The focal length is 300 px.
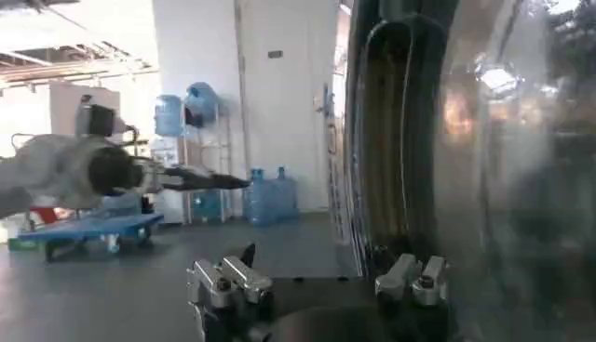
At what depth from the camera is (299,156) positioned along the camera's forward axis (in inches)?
125.33

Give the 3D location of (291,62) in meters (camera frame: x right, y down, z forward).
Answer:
(-0.083, -1.156, 3.109)

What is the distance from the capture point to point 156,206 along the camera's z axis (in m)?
2.931

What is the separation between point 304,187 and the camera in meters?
3.201

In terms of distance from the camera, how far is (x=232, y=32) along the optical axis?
310.8cm

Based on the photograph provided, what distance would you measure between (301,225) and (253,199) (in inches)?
19.26

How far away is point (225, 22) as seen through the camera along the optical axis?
310.3cm

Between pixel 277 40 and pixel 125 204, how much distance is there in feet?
7.094

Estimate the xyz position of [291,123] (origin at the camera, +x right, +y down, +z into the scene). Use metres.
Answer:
(-0.094, -0.544, 3.165)

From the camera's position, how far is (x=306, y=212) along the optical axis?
3239mm

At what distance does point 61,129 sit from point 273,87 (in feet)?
6.324

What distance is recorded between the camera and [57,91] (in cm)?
258.2

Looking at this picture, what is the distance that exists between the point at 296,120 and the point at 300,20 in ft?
3.275

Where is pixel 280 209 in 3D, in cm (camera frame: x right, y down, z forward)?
(-18.4, 32.7, 291.4)

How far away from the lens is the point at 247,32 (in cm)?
310.9

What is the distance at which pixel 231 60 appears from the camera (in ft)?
10.294

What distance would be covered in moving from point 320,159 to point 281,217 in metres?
0.729

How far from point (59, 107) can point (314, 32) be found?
7.959 ft
